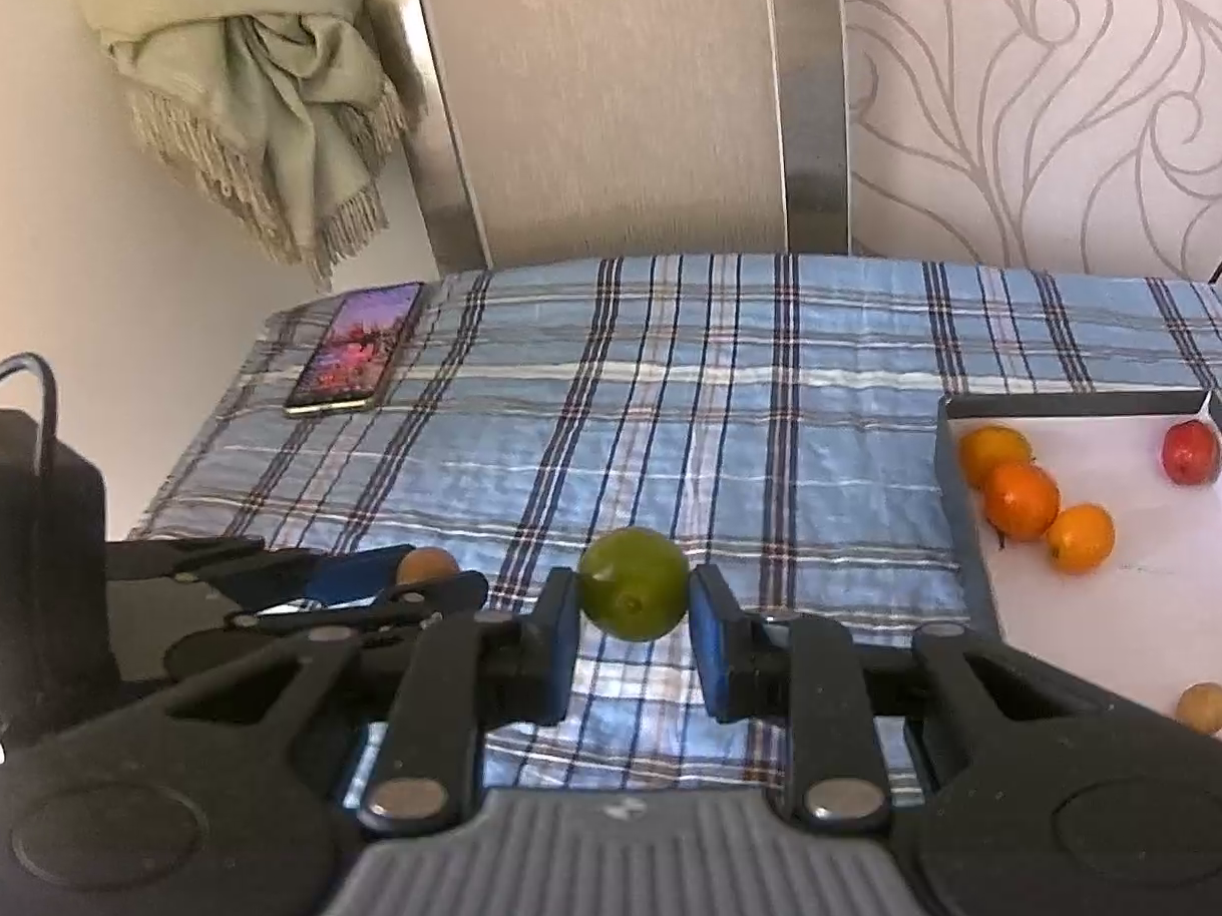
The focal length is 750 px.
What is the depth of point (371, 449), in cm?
45.3
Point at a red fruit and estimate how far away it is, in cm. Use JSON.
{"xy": [1193, 449], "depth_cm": 31.1}
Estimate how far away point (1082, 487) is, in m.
0.334
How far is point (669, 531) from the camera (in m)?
0.366
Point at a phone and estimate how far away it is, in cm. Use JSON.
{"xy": [346, 372], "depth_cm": 51.9}
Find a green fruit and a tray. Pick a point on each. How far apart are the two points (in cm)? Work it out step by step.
Green fruit: at (630, 571), depth ≈ 13.6 cm
Tray: at (1215, 566), depth ≈ 27.6 cm
Gap across the image ≈ 29.3 cm
Depth gap = 27.6 - 13.6 = 14.0 cm
Straight-line distance = √(gap across the image² + depth gap²) = √(29.3² + 14.0²) = 32.5 cm
